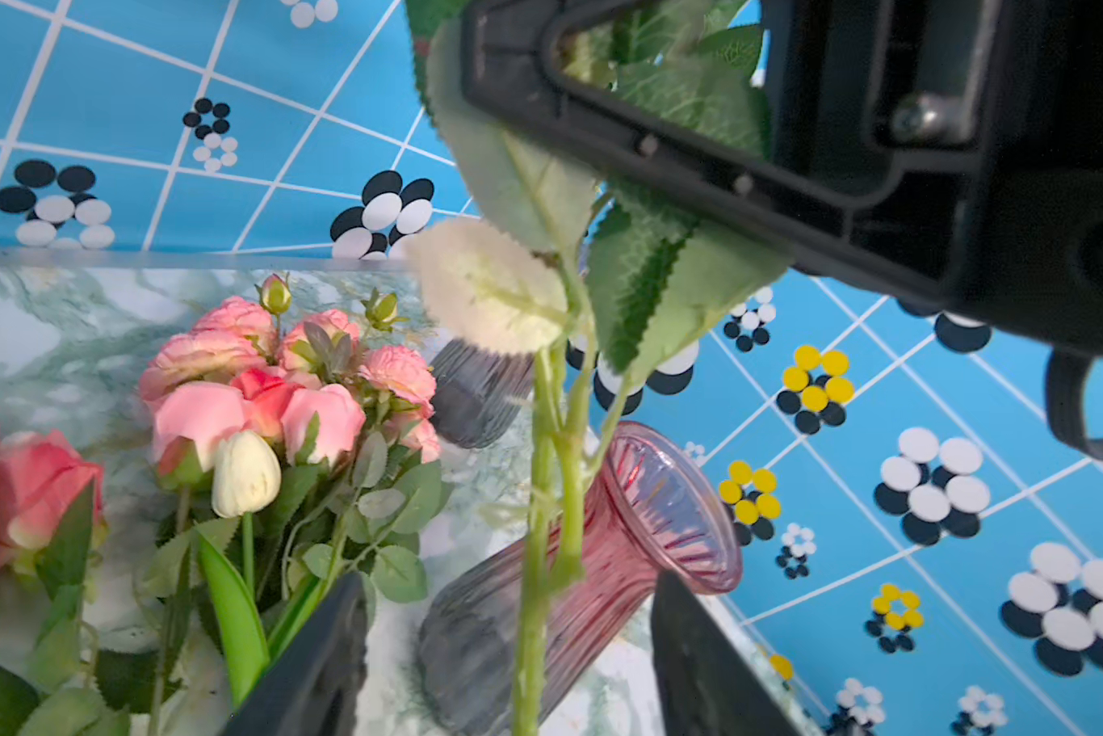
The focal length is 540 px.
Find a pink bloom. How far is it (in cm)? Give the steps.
Location: (329, 404)
Endpoints: (283, 424), (362, 424)
Span in pixels = 362 − 283 = 79 px
True span ≈ 5.3 cm
Depth = focal length × true span ÷ span in pixels = 540 × 5.3 ÷ 79 = 36.2 cm
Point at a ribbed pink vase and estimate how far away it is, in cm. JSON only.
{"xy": [469, 659], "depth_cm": 34.3}
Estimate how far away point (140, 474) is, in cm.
36.2
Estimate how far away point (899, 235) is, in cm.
7.9
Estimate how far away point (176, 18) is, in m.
0.41
